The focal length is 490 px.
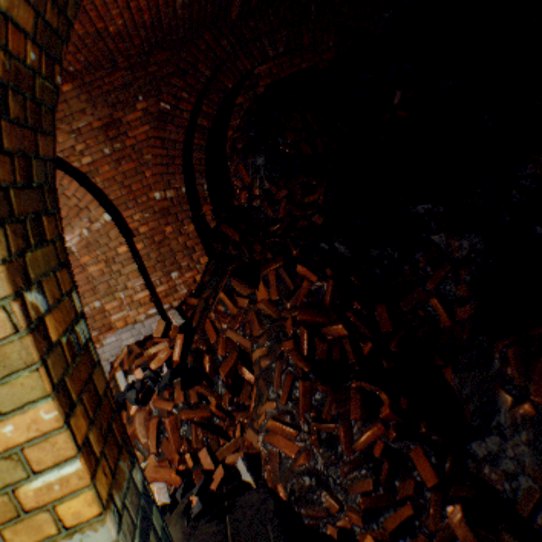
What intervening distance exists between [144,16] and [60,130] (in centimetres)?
200

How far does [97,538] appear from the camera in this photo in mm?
1366

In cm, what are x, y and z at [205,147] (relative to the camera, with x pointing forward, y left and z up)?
(659, 92, 171)

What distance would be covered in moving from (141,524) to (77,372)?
1.80ft

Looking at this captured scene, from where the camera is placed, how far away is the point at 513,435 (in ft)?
10.9

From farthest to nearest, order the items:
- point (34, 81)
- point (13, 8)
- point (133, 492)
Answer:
point (133, 492) > point (34, 81) > point (13, 8)

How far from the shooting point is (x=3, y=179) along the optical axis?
123 cm

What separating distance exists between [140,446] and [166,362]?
0.99m

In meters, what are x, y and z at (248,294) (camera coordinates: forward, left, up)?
(5.30, 0.26, -0.24)

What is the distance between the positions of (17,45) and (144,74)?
5.09 m

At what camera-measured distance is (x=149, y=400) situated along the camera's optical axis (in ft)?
18.1

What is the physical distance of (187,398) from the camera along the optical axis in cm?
545

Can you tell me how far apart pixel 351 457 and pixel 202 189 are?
381 centimetres

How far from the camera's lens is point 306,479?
13.6ft

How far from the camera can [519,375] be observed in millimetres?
3302

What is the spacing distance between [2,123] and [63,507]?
1045 millimetres

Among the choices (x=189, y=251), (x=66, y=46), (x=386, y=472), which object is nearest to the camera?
(x=66, y=46)

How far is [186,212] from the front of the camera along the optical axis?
20.5ft

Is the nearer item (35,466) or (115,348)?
(35,466)

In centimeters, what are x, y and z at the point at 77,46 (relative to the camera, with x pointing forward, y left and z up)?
(477, 202, 233)

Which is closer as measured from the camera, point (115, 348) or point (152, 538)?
point (152, 538)

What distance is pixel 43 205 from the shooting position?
1531 millimetres

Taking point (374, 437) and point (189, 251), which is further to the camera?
point (189, 251)
